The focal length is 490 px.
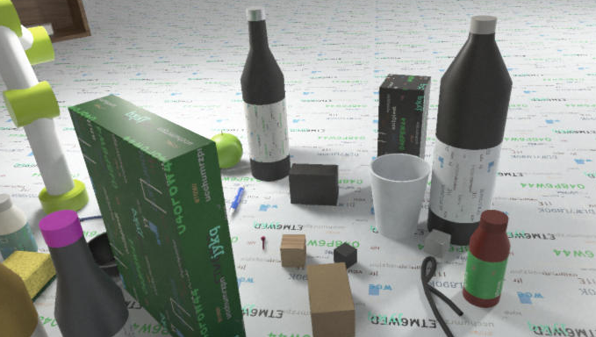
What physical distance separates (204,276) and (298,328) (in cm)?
16.5

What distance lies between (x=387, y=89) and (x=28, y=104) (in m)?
0.55

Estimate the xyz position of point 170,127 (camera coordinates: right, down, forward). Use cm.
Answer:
(-12.2, -3.9, 46.9)

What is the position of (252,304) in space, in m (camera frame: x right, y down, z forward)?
(-0.059, 0.176, 0.622)

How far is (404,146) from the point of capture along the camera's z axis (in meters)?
0.76

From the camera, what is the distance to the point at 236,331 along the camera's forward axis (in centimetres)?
53.8

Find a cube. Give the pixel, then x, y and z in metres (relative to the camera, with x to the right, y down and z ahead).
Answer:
(345, 254), at (0.065, 0.119, 0.663)

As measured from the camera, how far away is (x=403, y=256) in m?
0.69

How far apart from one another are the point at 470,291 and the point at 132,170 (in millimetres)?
421

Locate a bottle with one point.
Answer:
[10,226]

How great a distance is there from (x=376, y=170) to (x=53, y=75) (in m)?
1.29

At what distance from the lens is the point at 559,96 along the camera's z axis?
3.885 ft

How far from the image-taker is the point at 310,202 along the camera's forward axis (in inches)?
32.29

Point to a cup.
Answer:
[398,195]

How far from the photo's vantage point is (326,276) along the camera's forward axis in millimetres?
597

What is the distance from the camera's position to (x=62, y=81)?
5.041 feet

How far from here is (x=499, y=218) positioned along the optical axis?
0.55 m
